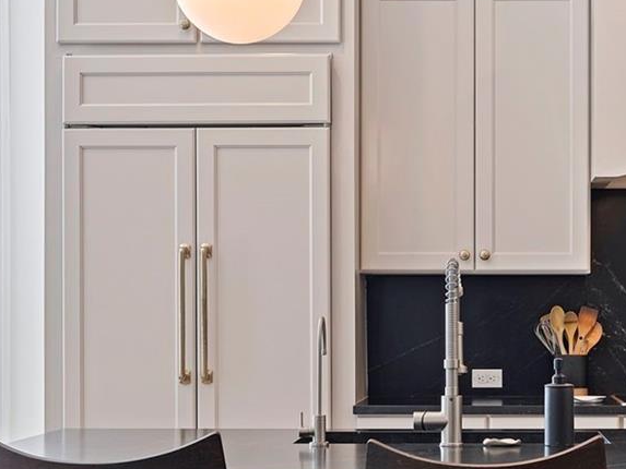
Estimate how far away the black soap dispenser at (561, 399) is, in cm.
253.7
